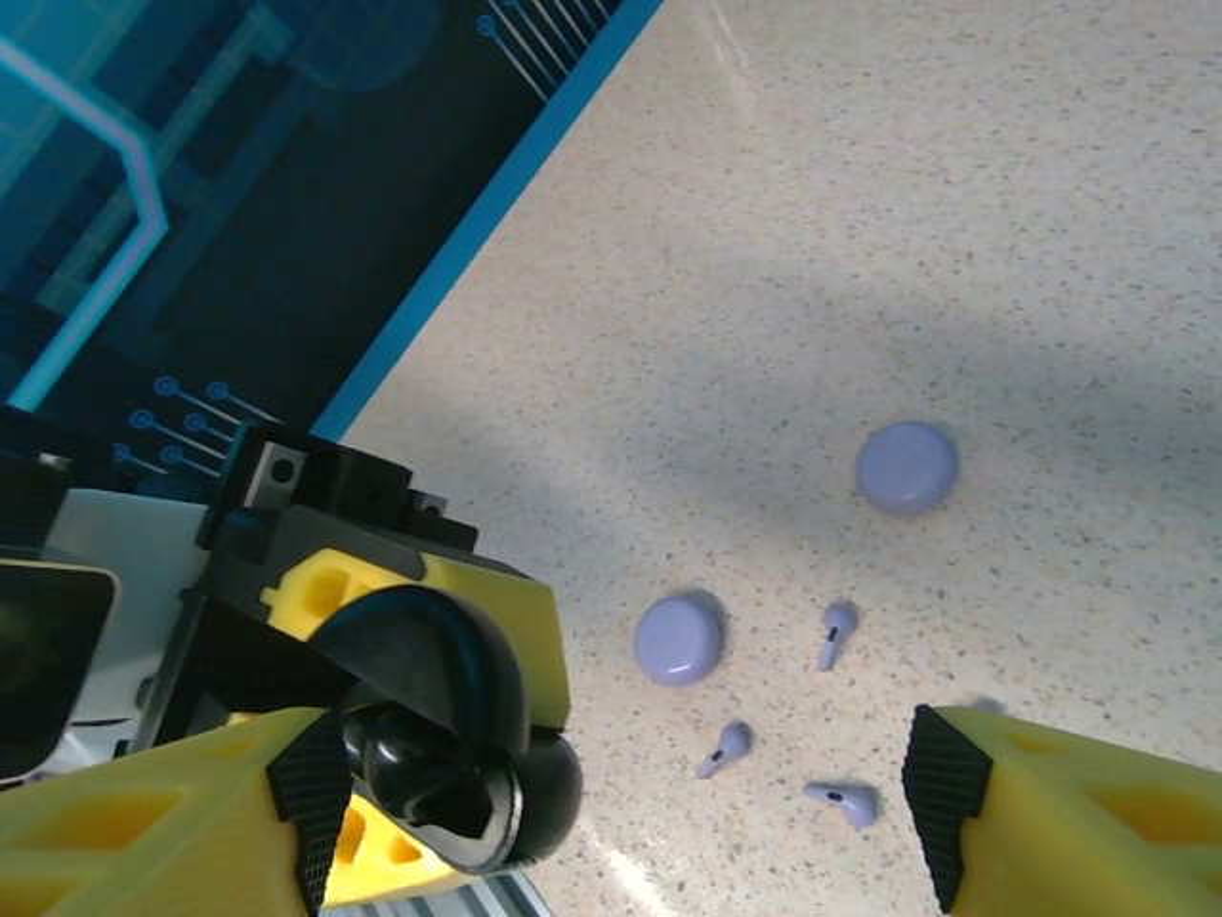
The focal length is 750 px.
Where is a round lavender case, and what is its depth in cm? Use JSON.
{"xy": [678, 637], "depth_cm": 40.5}
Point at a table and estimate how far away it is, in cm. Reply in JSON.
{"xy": [917, 230], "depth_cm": 45.6}
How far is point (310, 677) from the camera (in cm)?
18.3
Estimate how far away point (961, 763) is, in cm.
7.9
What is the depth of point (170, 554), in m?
0.17
